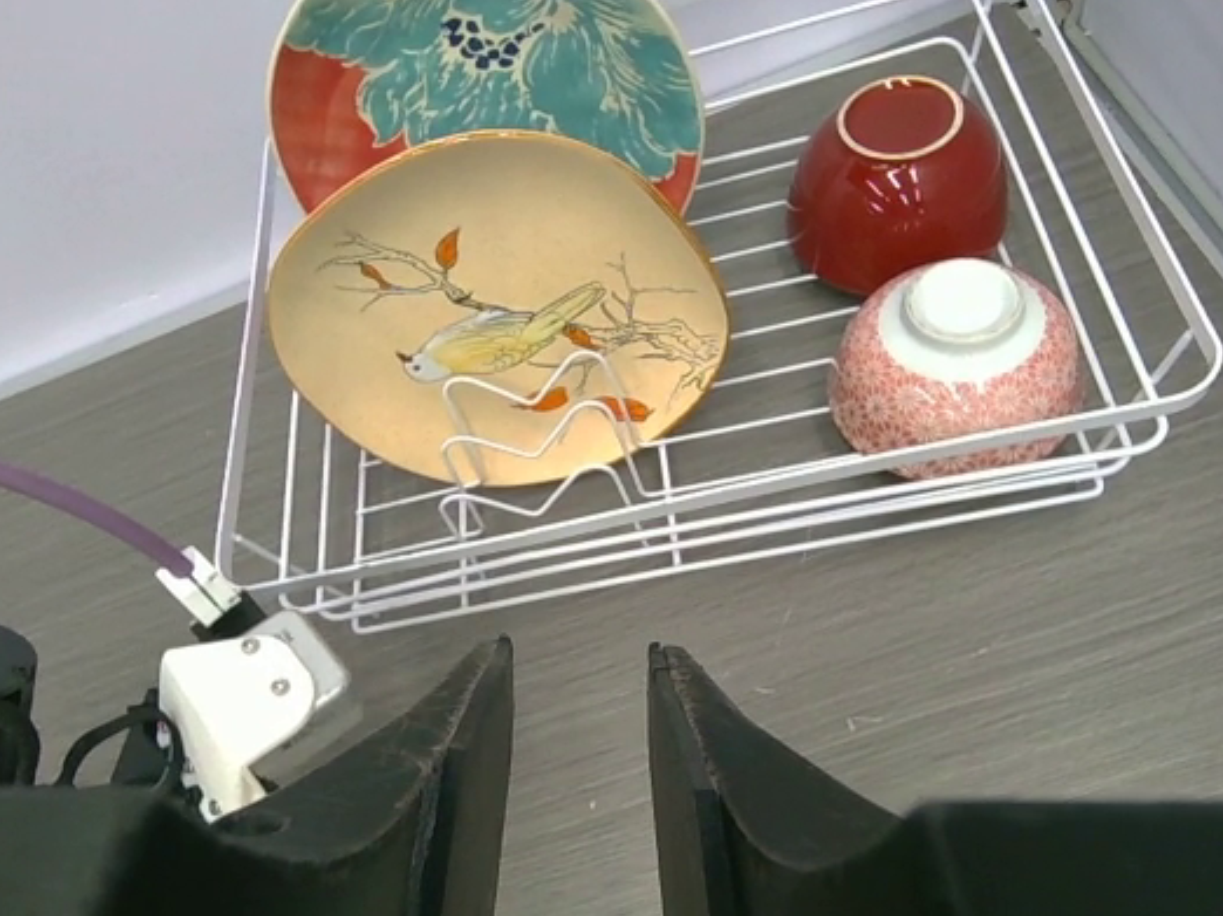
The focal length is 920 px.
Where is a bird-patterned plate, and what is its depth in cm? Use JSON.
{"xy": [486, 256], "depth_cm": 39.0}
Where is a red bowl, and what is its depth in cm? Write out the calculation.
Position in the image: (903, 183)
Endpoints: (788, 215), (999, 146)
Apparent span = sqrt((999 - 788)**2 + (215 - 146)**2) = 222 px
True span ~ 10.6 cm
Distance from the camera = focal length * true span / apparent span = 920 * 10.6 / 222 = 43.9 cm
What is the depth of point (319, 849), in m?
0.066
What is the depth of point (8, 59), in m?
0.510
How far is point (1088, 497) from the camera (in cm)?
41.6
